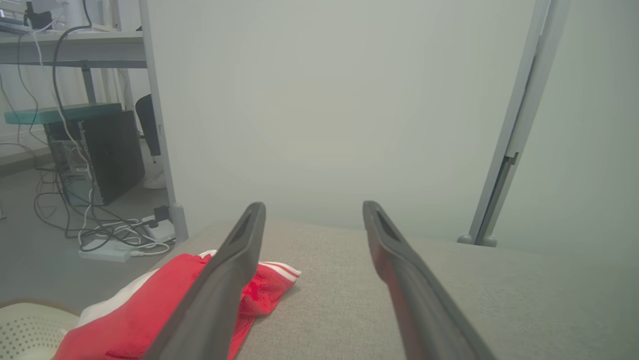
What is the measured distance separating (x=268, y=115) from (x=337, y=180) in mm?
271

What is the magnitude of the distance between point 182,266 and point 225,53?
565mm

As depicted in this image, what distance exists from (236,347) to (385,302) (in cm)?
17.8

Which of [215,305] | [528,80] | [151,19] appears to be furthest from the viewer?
[151,19]

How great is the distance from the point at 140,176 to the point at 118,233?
30.42 inches

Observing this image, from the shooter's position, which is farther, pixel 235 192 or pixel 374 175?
pixel 235 192

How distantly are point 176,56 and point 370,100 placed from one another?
540 millimetres

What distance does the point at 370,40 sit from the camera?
59.1 centimetres

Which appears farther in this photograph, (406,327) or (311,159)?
(311,159)

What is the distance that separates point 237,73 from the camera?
0.655 metres

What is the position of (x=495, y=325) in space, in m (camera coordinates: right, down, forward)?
(0.205, 0.155, 0.277)

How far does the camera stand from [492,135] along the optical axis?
63.2cm

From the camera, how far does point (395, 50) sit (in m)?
0.592

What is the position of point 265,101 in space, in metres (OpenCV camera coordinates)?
(-0.148, -0.252, 0.674)

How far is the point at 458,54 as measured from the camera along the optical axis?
1.892ft

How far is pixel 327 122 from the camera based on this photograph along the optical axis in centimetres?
67.7

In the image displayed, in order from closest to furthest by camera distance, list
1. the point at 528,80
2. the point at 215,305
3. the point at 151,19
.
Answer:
the point at 215,305 < the point at 528,80 < the point at 151,19

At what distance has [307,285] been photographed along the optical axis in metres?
0.330

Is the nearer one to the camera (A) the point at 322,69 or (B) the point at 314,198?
(A) the point at 322,69

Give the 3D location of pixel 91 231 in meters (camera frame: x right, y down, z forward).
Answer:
(-0.992, 0.168, 1.029)

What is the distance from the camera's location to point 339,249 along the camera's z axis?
0.420 metres

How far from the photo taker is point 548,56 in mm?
553

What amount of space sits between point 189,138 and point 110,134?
98.7cm
